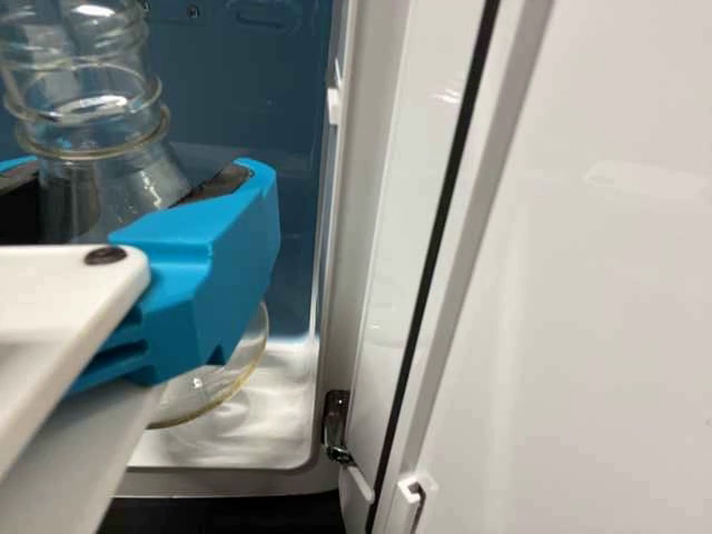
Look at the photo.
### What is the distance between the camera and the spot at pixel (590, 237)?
0.091 m, roughly.

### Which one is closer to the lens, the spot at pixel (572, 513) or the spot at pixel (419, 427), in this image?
The spot at pixel (572, 513) is nearer the lens.

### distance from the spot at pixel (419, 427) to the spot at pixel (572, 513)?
It's about 0.053 m.

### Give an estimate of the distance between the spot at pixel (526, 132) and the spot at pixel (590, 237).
About 0.025 m, straight-line.

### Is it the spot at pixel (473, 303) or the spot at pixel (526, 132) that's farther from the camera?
The more distant is the spot at pixel (473, 303).

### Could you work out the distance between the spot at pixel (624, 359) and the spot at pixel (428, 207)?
It comes to 0.058 m.

